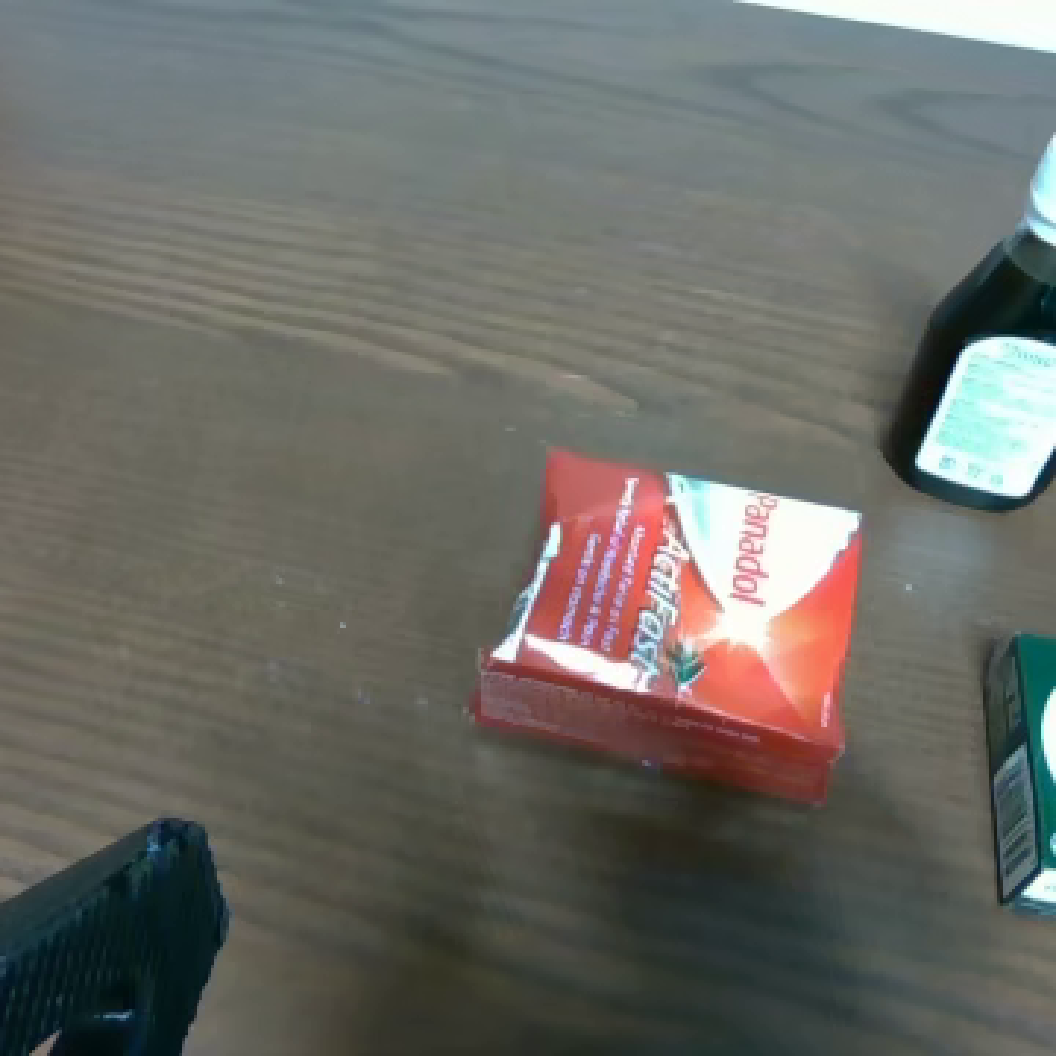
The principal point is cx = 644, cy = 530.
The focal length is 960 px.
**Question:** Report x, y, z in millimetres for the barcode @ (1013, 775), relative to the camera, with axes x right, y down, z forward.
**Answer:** [86, 58, 224]

